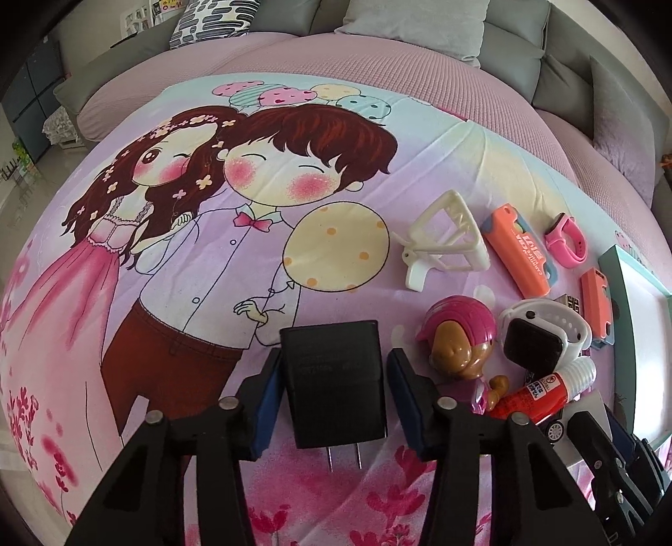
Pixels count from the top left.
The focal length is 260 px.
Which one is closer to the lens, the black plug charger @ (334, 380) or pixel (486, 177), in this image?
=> black plug charger @ (334, 380)
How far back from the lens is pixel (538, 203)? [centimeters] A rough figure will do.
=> 19
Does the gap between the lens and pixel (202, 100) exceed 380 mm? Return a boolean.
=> false
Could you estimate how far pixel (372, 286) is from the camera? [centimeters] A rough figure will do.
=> 14
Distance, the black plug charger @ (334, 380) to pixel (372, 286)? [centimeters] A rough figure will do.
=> 6
